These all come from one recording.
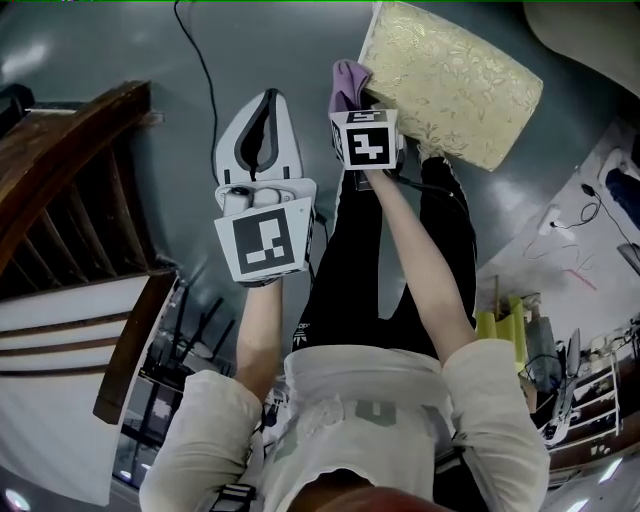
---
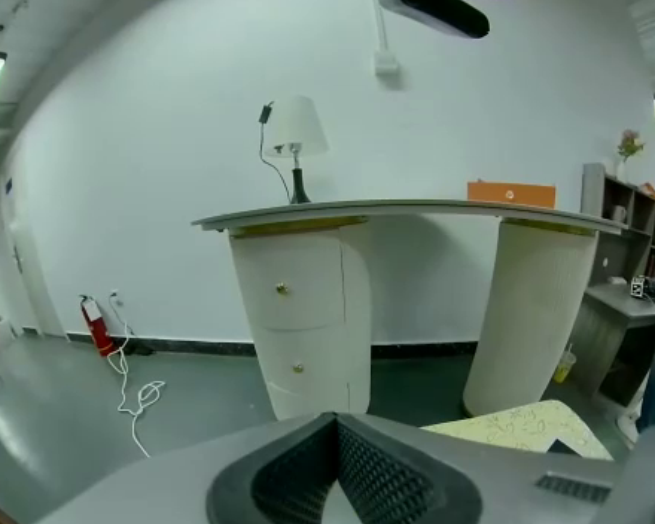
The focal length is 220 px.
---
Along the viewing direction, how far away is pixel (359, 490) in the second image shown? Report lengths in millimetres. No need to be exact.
Around 66 millimetres

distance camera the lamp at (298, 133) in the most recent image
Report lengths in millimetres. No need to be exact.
Around 678 millimetres

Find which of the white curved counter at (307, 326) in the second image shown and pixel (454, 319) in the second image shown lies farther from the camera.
Pixel (454, 319) in the second image shown

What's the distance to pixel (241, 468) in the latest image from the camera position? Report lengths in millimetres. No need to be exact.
Around 51 millimetres

